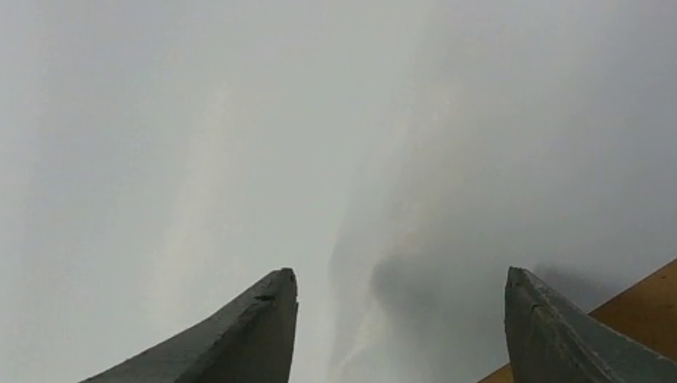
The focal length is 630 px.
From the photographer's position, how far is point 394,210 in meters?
0.172

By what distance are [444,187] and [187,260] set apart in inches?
3.70

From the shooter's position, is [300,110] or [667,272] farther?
[300,110]

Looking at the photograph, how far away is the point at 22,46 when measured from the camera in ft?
0.908

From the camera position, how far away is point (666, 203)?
0.435 ft

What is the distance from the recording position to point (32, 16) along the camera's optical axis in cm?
27.5

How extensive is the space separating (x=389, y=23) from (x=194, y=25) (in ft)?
0.255

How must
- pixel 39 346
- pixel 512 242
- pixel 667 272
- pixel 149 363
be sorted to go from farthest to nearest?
pixel 39 346, pixel 512 242, pixel 667 272, pixel 149 363

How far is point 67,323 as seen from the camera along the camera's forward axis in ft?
0.782

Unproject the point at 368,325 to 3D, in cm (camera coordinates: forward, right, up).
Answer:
(17.3, 0.9, -3.8)

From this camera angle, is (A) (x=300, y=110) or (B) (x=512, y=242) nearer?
(B) (x=512, y=242)

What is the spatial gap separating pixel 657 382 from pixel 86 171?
0.714ft

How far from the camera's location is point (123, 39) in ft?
0.792

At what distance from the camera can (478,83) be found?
0.527 ft

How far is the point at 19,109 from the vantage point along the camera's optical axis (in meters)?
0.272

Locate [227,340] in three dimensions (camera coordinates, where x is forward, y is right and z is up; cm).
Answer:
(9.9, -1.7, -2.3)

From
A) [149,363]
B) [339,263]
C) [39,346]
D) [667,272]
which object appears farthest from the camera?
[39,346]

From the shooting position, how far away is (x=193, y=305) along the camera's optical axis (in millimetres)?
208

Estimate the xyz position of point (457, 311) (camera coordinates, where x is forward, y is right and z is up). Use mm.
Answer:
(159, 31, -31)

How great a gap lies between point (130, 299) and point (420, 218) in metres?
0.113

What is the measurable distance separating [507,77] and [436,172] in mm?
31

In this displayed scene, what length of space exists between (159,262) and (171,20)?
8.5 cm

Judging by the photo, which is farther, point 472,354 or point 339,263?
point 339,263
